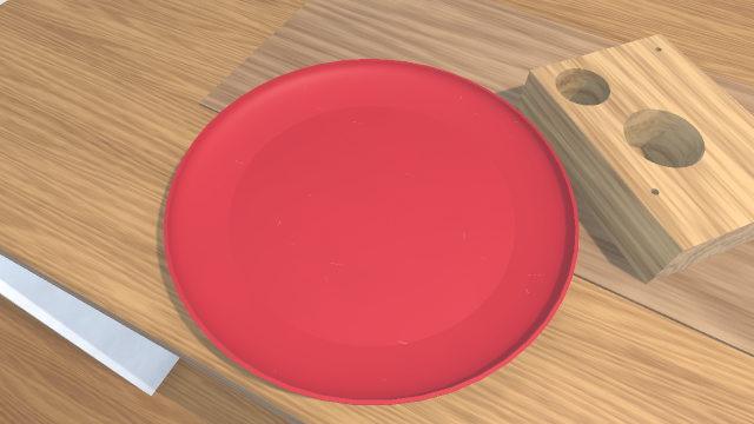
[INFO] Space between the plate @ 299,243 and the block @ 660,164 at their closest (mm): 7 millimeters
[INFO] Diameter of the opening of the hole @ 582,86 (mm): 33 millimeters
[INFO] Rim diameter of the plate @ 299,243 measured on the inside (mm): 229 millimeters
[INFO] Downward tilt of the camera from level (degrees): 56 degrees
